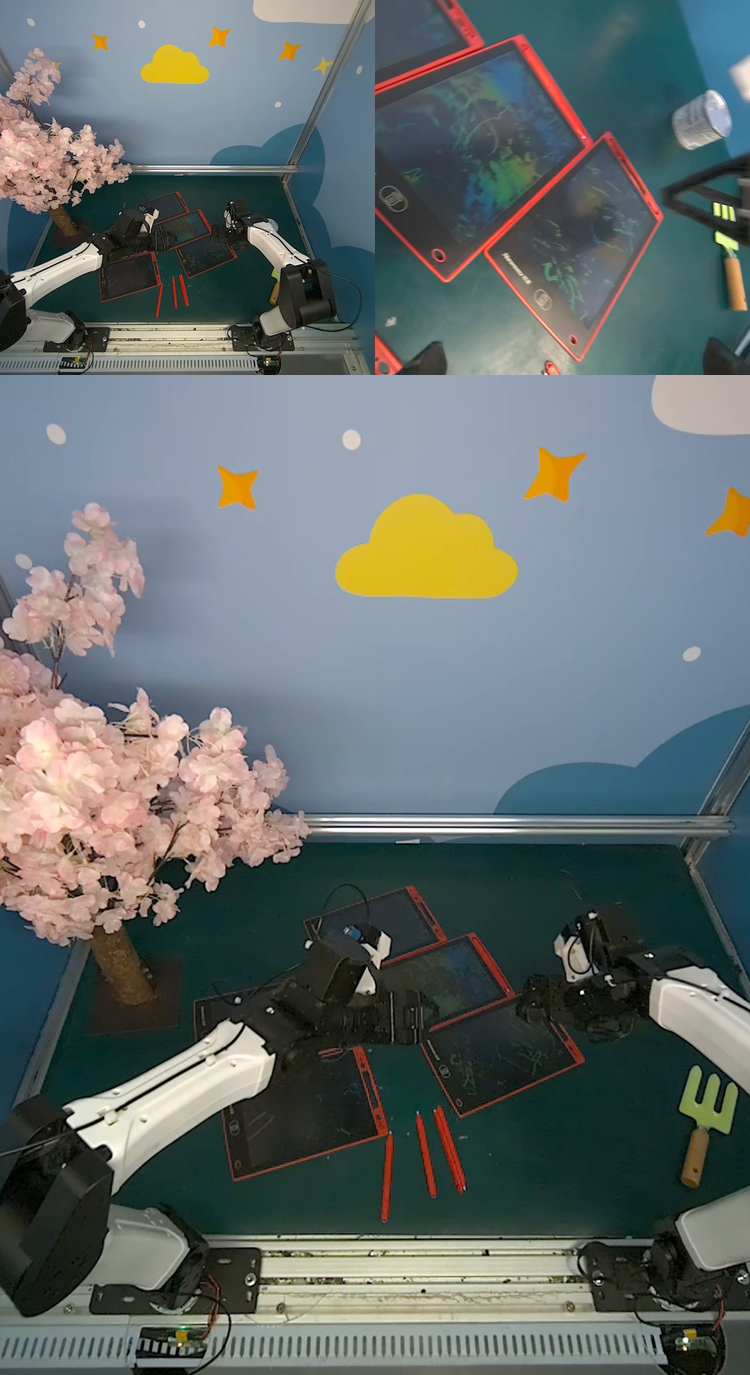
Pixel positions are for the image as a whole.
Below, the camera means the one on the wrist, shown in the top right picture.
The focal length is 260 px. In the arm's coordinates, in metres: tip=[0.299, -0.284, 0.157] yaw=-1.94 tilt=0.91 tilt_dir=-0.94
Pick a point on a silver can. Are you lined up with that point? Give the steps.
Silver can: pixel (701, 121)
Spot straight below the gripper: (474, 305)
Offset right in the image ≈ 0.299 m
Offset up in the image ≈ 0.231 m
Image right, in the arm's axes = (cos(yaw), sin(yaw)) = (cos(-1.94), sin(-1.94)) = (-0.361, -0.933)
Image up, in the arm's axes = (-sin(yaw), cos(yaw)) = (0.933, -0.361)
Move = offset right × image right + offset up × image up = 0.299 × (-0.361, -0.933) + 0.231 × (0.933, -0.361) = (0.108, -0.362) m
Goal = tip + move = (0.299, -0.284) + (0.108, -0.362) = (0.407, -0.646) m
Distance to move = √(0.108² + (-0.362)²) = 0.378 m
Lined up (within 0.02 m)? 0.378 ≥ 0.02, so no
